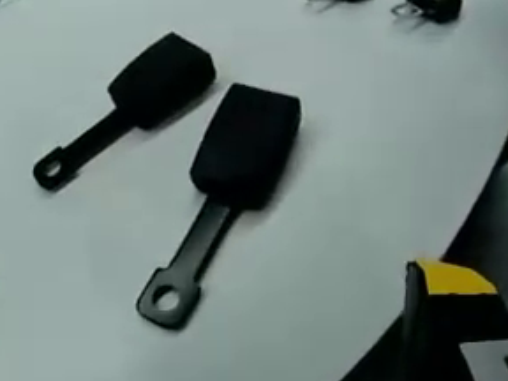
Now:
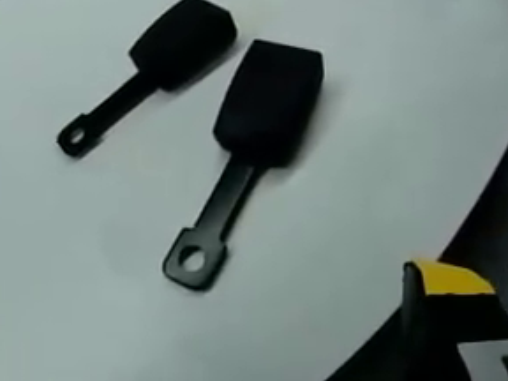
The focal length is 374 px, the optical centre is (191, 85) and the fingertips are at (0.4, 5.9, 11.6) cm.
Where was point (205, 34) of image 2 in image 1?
[184, 75]
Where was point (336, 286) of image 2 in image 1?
[309, 327]
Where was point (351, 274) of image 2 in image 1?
[325, 315]
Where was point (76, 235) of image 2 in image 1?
[50, 269]
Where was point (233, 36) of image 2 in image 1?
[212, 77]
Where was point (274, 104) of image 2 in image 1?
[251, 148]
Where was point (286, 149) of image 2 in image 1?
[262, 191]
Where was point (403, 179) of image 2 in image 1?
[377, 222]
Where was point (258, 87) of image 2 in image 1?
[236, 131]
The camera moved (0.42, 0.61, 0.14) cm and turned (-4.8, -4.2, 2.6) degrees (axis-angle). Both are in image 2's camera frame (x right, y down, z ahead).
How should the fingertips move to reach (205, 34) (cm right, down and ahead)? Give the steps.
In image 1: (184, 75)
Lens distortion: small
Without the rotation = (184, 75) rotated by (4.8, 4.2, -2.6) degrees = (210, 43)
Parallax in y = 43 - 34 = 9 px, too small to triangulate
Depth ≈ 26.7 cm
Right of the camera = (x - centre x) * depth / focal length = (205 - 191) * 26.7 / 374 = 1.0 cm
Down from the camera = (y - centre y) * depth / focal length = (34 - 85) * 26.7 / 374 = -3.6 cm
From the fingertips = (right, down, depth) - fingertips = (1.0, -3.6, 26.7) - (0.4, 5.9, 11.6) = (0.6, -9.5, 15.1) cm
Is that point where the fingertips would close? no
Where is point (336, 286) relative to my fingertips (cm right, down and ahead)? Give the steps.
In image 1: (309, 327)
Lens distortion: too large to triangulate
Depth ≈ 15.8 cm
Right of the camera ≈ 7.2 cm
Down from the camera ≈ 10.1 cm
From the fingertips = (right, down, depth) - fingertips = (7.2, 10.1, 15.8) - (0.4, 5.9, 11.6) = (6.8, 4.2, 4.2) cm
Is that point where the fingertips would close? no
